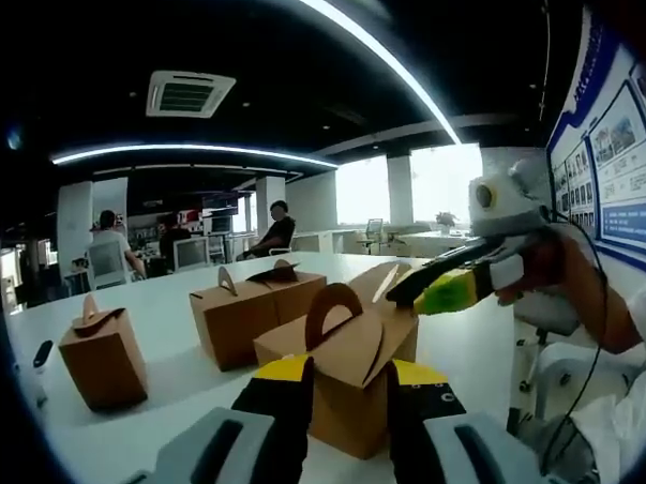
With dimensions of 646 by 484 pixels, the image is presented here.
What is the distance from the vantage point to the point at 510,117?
2.330 m

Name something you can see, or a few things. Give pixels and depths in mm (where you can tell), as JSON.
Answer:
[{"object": "single closed box", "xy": [103, 357]}, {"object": "brown paper box", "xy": [344, 394], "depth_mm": 100}, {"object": "white table", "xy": [472, 324], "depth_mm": 278}]

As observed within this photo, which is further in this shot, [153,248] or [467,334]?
[153,248]

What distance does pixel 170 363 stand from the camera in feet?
0.738

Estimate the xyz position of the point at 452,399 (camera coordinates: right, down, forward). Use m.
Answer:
(0.046, 0.057, 0.057)

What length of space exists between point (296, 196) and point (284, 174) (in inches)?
31.66

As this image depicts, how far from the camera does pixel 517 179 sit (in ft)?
0.509

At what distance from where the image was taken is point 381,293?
212 mm

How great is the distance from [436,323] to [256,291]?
0.273 m

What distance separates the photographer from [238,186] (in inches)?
232.41

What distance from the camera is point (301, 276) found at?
0.343m

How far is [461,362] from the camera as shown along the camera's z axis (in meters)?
0.199

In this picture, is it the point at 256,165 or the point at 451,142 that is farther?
the point at 256,165

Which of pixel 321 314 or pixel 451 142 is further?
pixel 451 142

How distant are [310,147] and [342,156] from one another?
96.5 cm

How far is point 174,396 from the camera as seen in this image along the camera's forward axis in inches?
6.36

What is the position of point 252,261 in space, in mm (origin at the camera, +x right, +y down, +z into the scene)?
(-358, 96, 1105)

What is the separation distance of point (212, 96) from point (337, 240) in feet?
11.652
